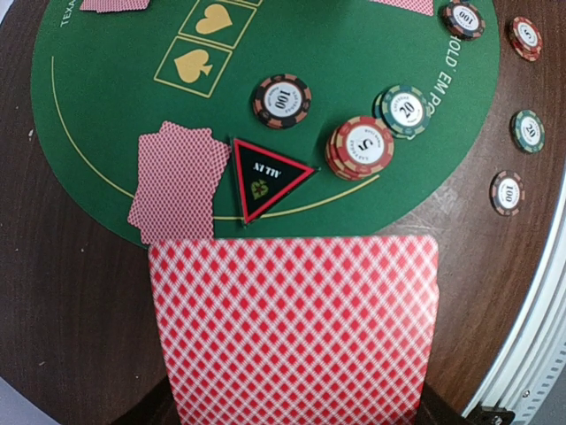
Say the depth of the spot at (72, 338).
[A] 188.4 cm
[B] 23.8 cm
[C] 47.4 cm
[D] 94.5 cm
[B] 23.8 cm
